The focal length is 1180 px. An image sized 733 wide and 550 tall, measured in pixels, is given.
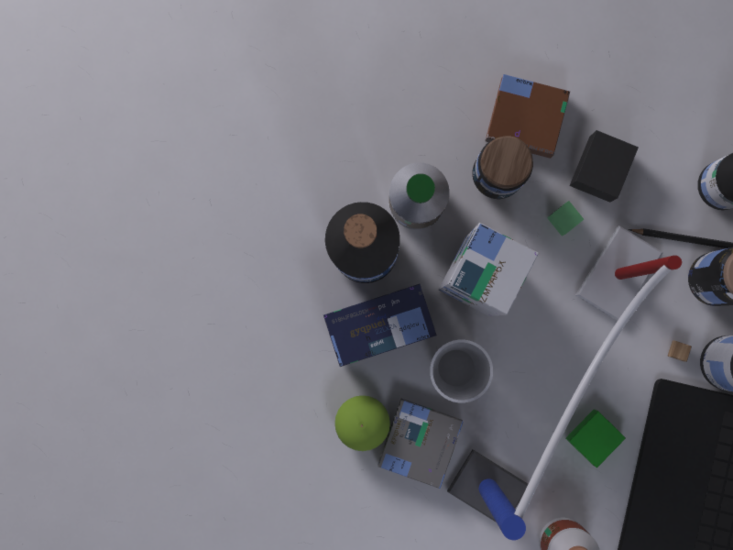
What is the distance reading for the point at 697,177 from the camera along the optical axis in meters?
1.374

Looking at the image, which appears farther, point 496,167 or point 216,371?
point 216,371

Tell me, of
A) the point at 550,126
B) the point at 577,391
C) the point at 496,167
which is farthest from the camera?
the point at 550,126

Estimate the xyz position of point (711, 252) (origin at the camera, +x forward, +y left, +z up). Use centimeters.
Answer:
(133.3, -39.0, 2.5)

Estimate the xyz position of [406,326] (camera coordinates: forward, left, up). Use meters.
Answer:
(1.293, -0.044, -0.057)

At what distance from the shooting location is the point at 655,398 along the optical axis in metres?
1.352

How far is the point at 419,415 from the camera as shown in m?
1.338

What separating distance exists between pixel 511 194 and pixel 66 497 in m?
0.623

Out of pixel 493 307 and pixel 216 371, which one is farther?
pixel 216 371

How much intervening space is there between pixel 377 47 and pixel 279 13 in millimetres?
121

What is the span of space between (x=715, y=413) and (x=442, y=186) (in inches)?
16.36

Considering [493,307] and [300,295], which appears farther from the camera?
[300,295]

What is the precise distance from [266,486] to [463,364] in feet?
0.881

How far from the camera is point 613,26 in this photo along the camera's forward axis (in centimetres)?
138.3

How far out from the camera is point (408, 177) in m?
1.260

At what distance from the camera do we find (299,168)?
1.381 meters

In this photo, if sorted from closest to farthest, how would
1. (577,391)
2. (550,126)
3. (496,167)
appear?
(577,391), (496,167), (550,126)

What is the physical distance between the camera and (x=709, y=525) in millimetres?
1346

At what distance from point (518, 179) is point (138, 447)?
21.04 inches

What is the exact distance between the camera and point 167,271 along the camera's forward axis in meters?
1.379

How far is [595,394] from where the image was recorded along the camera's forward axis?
1.365 m

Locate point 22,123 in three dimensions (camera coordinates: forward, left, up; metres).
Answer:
(1.388, 0.405, 0.178)

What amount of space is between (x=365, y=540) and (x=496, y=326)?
290mm
